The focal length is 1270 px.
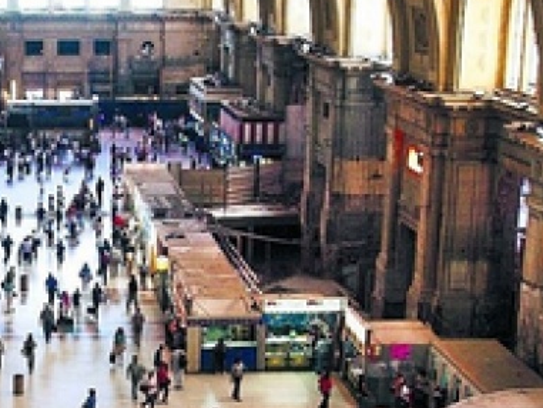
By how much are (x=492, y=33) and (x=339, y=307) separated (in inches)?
281

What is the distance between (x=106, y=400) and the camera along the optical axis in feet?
87.7

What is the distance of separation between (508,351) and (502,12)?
7865 mm

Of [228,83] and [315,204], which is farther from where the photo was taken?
[228,83]

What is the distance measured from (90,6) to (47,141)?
13089 millimetres

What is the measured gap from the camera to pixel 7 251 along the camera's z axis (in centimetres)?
3711

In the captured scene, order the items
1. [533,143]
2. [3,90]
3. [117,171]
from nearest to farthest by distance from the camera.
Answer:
[533,143], [117,171], [3,90]

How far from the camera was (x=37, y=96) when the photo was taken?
6906cm

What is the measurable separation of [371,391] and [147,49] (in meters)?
45.1

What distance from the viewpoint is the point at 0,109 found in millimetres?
65389

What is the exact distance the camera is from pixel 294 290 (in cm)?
3429

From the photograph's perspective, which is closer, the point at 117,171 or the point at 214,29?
the point at 117,171

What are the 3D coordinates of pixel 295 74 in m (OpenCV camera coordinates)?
(0.89, -4.88, 48.64)

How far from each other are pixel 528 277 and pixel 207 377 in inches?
296

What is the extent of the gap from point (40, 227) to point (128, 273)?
578cm

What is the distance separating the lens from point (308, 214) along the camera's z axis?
1626 inches

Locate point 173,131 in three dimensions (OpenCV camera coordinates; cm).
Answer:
(-495, -363, 6404)

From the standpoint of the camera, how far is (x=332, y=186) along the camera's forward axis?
1504 inches

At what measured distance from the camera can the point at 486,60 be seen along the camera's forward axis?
29923mm

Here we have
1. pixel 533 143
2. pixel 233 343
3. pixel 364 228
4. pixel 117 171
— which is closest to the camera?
pixel 533 143

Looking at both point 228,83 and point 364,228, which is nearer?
point 364,228

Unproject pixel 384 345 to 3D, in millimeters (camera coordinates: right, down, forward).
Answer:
(2392, 3032, 27400)

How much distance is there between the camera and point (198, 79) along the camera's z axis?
65.9 m
